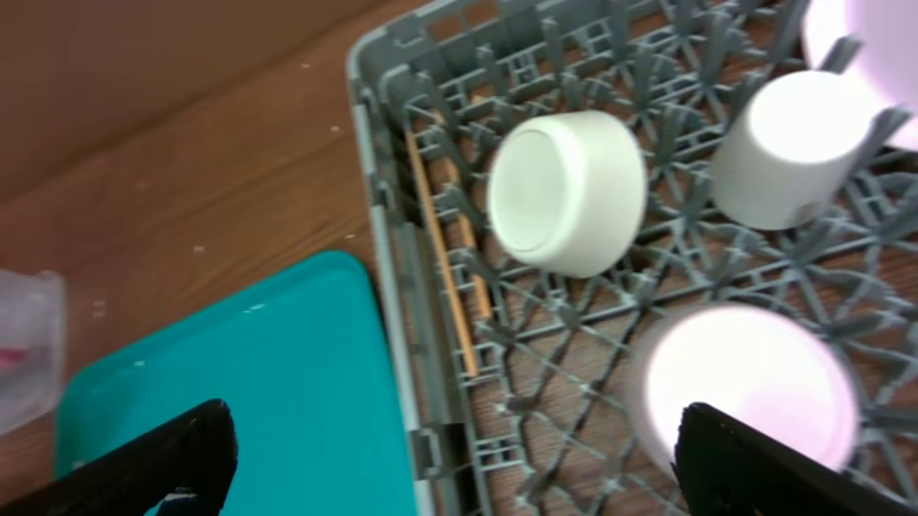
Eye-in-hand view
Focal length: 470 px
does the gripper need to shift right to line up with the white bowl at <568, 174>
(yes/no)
Yes.
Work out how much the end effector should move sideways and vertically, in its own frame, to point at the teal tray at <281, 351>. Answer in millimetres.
Left 172 mm, then down 203 mm.
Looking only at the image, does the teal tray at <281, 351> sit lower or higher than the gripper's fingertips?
Higher.
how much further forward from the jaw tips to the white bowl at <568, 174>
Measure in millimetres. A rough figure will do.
~202 mm.
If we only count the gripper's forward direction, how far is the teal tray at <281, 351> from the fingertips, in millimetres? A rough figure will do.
~302 mm.
